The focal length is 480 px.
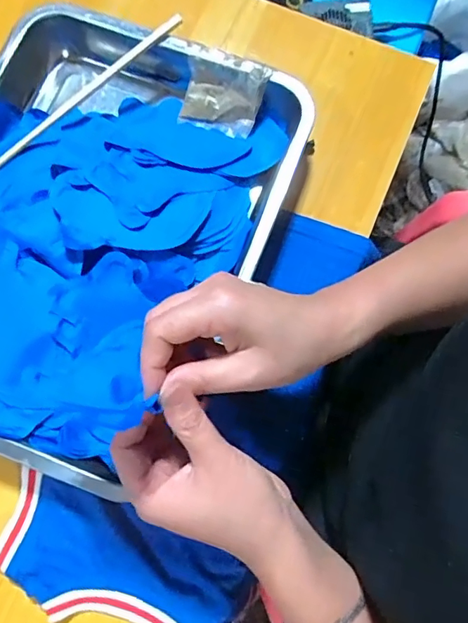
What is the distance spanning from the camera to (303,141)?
1.317ft

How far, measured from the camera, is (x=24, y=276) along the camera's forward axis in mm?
363

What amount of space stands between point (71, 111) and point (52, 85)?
52 millimetres

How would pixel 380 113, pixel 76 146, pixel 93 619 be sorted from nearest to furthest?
pixel 93 619 < pixel 76 146 < pixel 380 113

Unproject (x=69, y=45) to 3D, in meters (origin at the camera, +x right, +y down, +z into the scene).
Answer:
(-0.152, -0.246, 0.445)

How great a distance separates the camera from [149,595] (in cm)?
35.9

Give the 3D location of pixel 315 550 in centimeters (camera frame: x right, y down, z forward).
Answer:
(4.7, 13.9, 28.0)

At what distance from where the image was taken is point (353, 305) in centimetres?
29.4

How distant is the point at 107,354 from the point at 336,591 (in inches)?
7.37

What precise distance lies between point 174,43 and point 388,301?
0.960ft

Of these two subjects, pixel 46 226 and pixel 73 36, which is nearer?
pixel 46 226

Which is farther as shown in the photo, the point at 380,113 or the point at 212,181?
the point at 380,113

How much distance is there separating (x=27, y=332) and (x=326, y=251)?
0.817ft

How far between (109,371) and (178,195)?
0.178 meters

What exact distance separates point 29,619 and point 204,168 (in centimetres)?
37.3

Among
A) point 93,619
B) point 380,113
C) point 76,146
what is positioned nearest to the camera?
point 93,619

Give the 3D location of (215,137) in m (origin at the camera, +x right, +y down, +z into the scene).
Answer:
(-0.016, -0.154, 0.426)

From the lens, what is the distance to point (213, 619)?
360 millimetres

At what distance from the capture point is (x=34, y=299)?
354 mm

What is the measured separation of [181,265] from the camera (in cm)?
38.8

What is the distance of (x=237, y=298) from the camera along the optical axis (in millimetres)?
258

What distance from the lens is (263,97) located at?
42.0 centimetres

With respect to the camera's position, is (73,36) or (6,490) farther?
(73,36)
